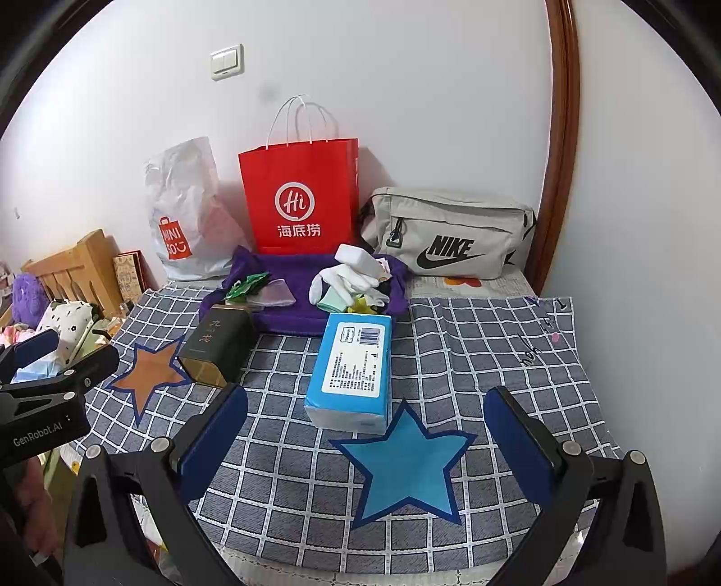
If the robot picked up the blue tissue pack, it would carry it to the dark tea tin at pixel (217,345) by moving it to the left in the frame.
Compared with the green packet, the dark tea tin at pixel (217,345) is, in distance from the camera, closer.
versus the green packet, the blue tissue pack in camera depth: closer
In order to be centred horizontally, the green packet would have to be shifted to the right.
